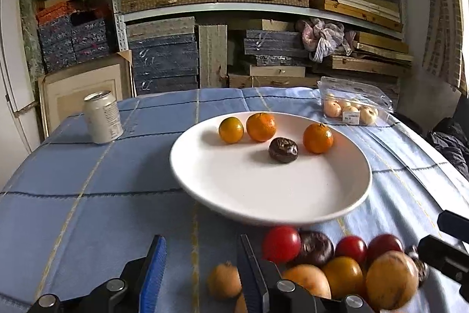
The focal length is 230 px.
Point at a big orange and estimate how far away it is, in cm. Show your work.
Position in the image: (260, 125)
Endpoints: (257, 112), (264, 141)
Span in the image = sqrt((264 - 257)**2 + (141 - 112)**2) = 30 px
True span ~ 4.5 cm
Distance = focal length * true span / span in the image = 230 * 4.5 / 30 = 34.5 cm
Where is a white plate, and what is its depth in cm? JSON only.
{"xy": [237, 179], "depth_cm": 28.2}
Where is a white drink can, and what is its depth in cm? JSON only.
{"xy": [102, 114], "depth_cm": 37.0}
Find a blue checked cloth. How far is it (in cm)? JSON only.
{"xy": [81, 209], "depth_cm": 26.6}
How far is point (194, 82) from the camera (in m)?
1.291
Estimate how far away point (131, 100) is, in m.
0.597
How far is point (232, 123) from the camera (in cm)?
33.2
